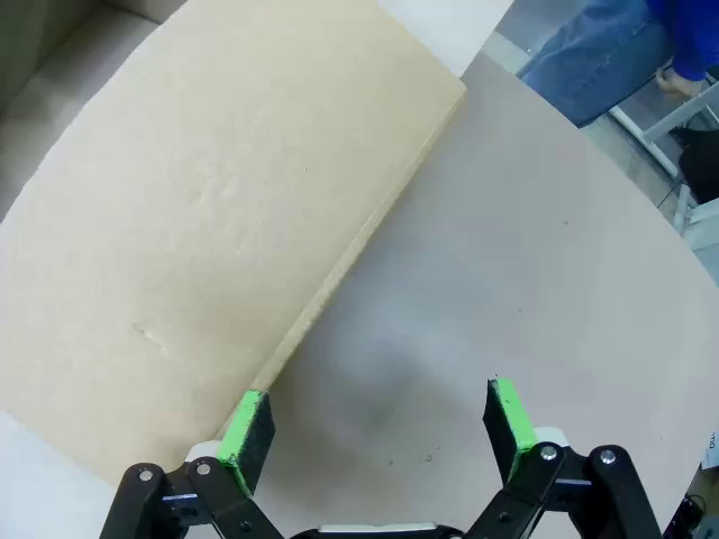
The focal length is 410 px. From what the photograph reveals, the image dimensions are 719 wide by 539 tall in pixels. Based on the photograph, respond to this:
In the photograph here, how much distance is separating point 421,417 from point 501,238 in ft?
0.455

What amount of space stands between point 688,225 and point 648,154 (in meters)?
0.367

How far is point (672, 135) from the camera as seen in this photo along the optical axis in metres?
1.479

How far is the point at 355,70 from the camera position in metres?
0.153

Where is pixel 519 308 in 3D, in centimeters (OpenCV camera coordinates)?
(11.5, 2.1, 27.7)

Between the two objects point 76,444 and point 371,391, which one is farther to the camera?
point 371,391

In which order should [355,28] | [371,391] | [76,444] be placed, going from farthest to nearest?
[371,391], [355,28], [76,444]

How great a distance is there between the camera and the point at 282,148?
144 mm

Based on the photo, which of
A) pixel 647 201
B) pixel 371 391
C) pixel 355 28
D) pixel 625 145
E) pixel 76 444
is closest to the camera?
pixel 76 444

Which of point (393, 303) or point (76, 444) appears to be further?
point (393, 303)

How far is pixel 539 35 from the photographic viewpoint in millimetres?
1323

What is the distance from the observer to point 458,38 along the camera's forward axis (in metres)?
0.181

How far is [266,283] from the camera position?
144 millimetres

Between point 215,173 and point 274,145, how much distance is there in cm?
2.4

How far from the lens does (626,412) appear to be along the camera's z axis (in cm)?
27.7

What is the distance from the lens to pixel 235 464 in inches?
3.74

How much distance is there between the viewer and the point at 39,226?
111mm

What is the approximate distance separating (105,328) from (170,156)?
65 mm

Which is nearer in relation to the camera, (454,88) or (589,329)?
(454,88)

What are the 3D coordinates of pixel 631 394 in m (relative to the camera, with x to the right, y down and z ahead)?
(0.230, 0.098, 0.280)

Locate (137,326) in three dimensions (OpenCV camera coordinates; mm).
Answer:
(-78, 17, 126)

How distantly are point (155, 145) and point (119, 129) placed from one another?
1.6 centimetres

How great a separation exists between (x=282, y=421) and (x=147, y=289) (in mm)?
147
